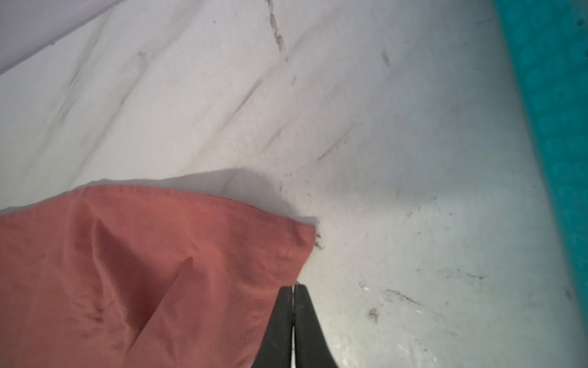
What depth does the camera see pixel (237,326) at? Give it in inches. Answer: 5.9 in
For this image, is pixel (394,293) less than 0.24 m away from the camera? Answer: Yes
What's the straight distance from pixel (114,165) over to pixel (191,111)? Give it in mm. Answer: 88 mm
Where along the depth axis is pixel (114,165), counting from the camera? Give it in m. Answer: 0.183 m
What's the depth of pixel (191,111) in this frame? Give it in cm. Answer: 16.4 cm
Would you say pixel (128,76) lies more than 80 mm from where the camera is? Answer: Yes
